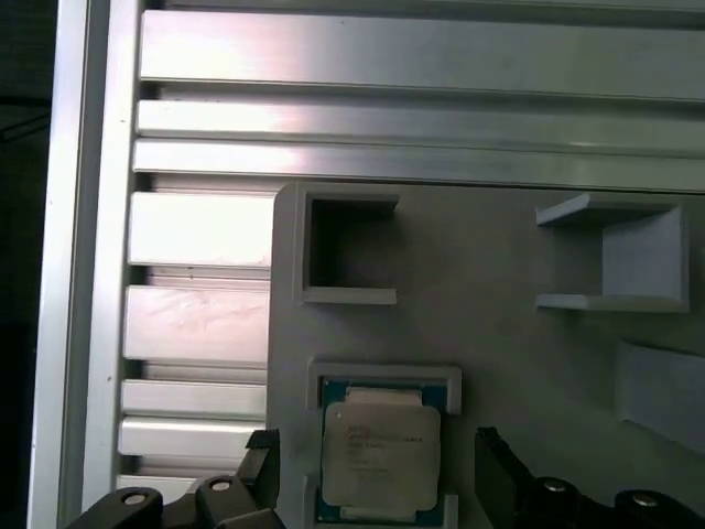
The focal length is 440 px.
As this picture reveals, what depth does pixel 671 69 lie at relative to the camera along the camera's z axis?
0.612 feet

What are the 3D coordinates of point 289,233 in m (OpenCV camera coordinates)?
(-0.025, -0.015, 0.178)

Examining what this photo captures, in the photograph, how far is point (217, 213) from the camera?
0.609 feet

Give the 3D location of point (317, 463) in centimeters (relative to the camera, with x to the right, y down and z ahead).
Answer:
(-1.3, 7.7, 17.2)

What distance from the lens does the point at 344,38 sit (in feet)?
0.615

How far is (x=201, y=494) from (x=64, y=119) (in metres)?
0.170

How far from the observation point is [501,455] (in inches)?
4.97

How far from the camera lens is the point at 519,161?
185mm

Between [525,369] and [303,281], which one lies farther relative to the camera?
[525,369]

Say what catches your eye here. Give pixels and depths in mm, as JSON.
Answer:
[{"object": "grey fixture", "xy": [529, 376], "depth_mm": 175}, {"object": "cpu", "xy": [380, 450], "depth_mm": 159}]

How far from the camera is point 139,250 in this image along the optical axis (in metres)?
0.185

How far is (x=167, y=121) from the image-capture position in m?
0.187

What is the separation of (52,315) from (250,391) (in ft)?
0.295

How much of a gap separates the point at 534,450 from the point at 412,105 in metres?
0.151

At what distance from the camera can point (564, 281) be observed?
177mm

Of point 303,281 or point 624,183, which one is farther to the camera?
point 624,183

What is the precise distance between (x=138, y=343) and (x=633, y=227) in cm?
20.0

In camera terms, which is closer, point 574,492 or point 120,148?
point 574,492
